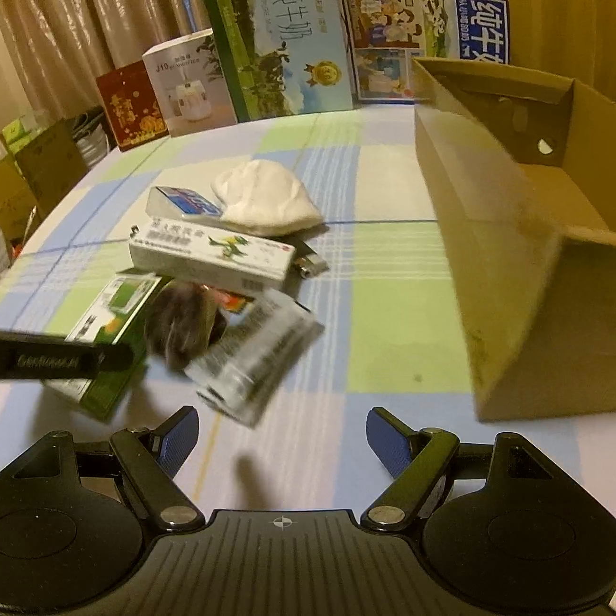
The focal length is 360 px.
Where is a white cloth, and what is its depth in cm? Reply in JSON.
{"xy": [265, 202], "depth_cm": 29.8}
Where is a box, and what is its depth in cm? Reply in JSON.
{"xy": [241, 264], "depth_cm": 25.2}
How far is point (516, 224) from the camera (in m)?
0.113
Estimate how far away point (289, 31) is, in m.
0.408
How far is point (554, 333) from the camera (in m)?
0.110
